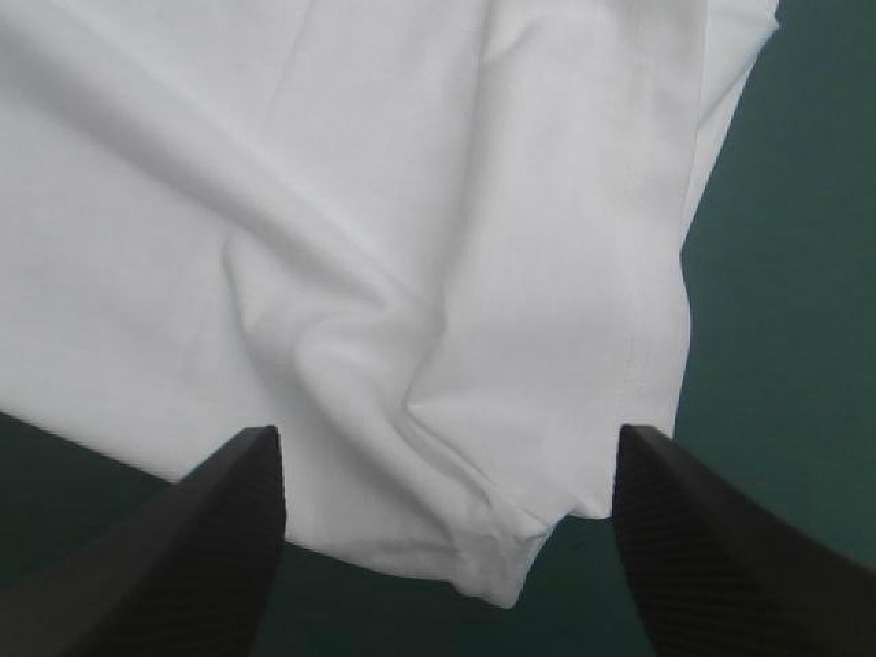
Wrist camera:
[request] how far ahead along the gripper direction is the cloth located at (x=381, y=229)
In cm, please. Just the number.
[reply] 14.7
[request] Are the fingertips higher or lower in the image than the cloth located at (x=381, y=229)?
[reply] lower
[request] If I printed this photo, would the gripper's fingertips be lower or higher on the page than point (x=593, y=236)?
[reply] lower
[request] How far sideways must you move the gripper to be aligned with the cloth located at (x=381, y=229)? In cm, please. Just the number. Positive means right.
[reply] -2.3
